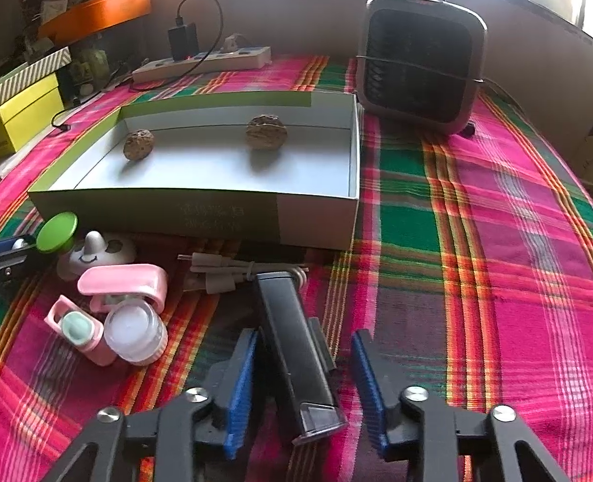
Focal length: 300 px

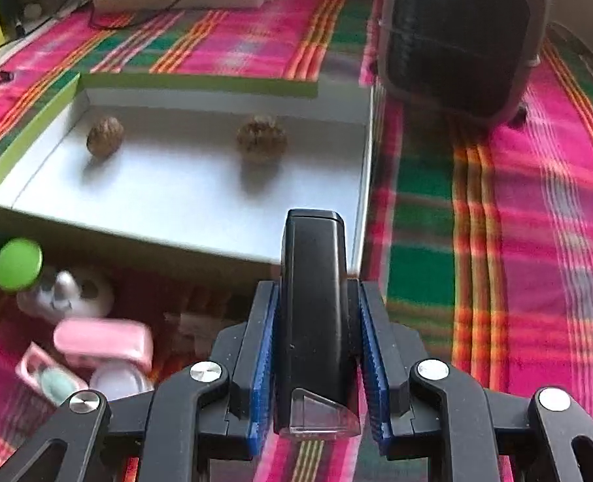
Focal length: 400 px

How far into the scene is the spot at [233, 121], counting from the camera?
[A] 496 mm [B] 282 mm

B

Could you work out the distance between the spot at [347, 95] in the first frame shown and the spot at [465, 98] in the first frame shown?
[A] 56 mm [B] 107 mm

B

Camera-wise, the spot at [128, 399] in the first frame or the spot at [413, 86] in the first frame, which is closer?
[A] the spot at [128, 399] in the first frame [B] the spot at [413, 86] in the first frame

A

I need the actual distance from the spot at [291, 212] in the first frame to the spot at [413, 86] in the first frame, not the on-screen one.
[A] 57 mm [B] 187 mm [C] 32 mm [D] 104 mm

B

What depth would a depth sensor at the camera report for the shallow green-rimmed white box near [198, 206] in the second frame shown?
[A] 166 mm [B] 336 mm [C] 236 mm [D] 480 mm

C

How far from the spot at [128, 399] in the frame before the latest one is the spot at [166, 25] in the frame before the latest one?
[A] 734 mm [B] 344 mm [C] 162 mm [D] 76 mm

A

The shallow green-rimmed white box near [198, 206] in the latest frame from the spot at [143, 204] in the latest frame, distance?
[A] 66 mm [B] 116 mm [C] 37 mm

C

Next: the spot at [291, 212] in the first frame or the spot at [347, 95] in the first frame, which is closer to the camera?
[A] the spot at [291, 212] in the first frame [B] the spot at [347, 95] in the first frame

A

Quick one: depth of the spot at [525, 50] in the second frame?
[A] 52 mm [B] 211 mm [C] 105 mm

B

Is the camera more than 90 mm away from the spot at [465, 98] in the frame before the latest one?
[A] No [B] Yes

B

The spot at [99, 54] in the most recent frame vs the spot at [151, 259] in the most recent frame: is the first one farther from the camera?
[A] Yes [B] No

A

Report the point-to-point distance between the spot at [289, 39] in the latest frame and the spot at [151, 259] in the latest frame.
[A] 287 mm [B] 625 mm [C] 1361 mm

A

